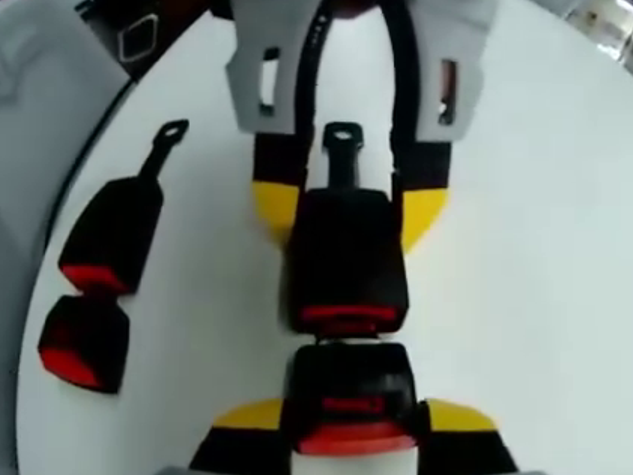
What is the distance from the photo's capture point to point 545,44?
1.496ft

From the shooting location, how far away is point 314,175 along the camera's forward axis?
20.5 centimetres

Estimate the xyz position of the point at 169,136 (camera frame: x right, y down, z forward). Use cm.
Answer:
(-12.3, -8.5, 23.5)

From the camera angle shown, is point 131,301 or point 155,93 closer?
point 131,301

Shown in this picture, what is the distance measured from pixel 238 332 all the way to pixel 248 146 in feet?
0.45

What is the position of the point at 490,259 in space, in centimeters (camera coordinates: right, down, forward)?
(10.3, 1.2, 16.9)

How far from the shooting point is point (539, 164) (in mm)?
219

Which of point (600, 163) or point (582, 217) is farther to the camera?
point (600, 163)

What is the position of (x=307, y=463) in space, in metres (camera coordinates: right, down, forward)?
(-0.006, 0.099, 0.114)

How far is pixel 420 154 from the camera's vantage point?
125 millimetres

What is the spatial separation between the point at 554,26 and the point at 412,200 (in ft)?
3.59

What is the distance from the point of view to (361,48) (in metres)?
0.33

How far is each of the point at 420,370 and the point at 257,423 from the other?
0.279 ft

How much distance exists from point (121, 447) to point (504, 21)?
0.89m

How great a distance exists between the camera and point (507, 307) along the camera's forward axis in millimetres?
152

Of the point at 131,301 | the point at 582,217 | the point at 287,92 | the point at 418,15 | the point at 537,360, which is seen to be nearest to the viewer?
the point at 418,15

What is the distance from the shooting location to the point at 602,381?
4.70 inches

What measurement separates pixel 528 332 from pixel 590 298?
0.217 ft

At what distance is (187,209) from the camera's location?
0.631 ft

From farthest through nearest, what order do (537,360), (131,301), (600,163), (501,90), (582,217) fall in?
(501,90) > (600,163) > (582,217) > (131,301) > (537,360)

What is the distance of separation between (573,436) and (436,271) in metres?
0.13

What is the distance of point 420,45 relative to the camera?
96mm
